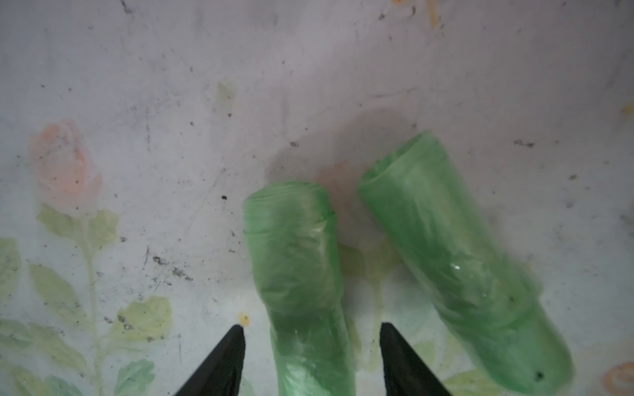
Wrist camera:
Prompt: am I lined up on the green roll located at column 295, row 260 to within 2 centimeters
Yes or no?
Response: No

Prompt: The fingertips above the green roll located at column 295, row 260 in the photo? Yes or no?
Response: No

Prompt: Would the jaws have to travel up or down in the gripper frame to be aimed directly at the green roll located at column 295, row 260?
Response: Up

